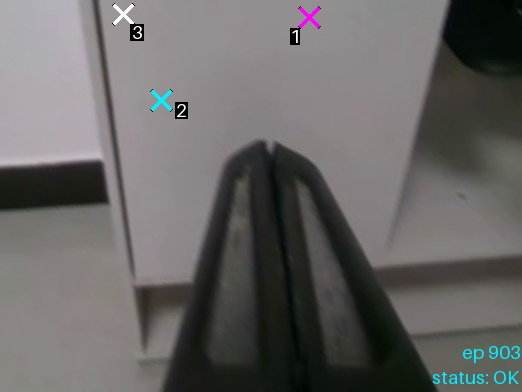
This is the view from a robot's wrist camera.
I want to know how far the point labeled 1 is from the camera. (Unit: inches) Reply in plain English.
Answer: Relative to the camera, the point labeled 1 sits at a depth of 16.5 inches.
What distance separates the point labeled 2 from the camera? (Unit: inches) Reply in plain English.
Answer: In camera coordinates, the point labeled 2 has a depth of 17.2 inches.
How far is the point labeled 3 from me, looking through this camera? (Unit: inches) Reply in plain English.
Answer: From the viewpoint of this photo, the point labeled 3 is 15.3 inches away.
